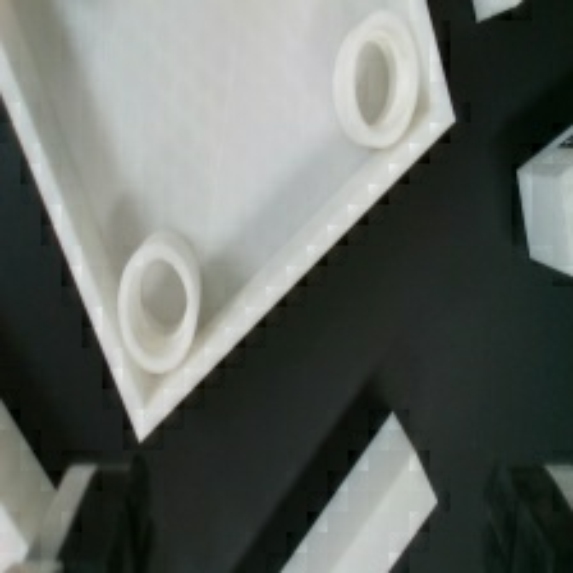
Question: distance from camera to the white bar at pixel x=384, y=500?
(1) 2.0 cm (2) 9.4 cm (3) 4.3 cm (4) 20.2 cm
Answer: (4)

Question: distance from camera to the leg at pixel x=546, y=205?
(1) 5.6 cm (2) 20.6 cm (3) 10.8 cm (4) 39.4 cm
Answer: (2)

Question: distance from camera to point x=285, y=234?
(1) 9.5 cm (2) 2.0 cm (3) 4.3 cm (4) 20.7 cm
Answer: (4)

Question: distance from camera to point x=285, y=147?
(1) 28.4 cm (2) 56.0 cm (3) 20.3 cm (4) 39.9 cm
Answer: (3)

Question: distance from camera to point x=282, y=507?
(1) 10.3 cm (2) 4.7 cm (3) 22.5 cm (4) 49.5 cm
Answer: (3)

